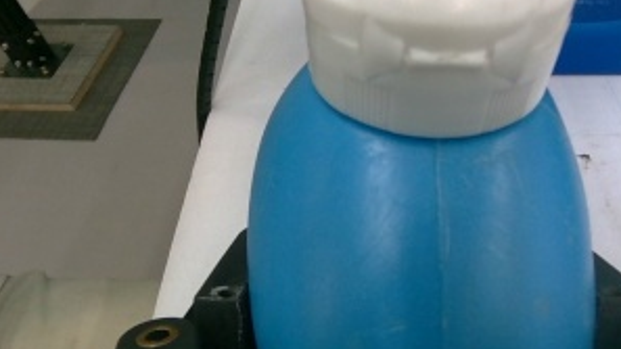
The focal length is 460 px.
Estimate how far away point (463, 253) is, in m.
0.062
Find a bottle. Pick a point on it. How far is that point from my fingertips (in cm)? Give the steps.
Where the fingertips would meet: at (392, 253), depth ≈ 11.2 cm
Bottle: at (421, 245), depth ≈ 6.2 cm
Ahead = object depth - fingertip depth = 6.2 - 11.2 = -5.0 cm
Right of the fingertips ≈ 0.0 cm
Down from the fingertips ≈ -0.4 cm
Straight-line distance = √(ahead² + right² + down²) = √((-5.0)² + 0.0² + (-0.4)²) = 5.0 cm
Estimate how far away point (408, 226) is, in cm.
6.2
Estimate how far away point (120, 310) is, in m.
0.366
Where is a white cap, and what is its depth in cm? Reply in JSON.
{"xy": [435, 47], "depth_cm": 5.3}
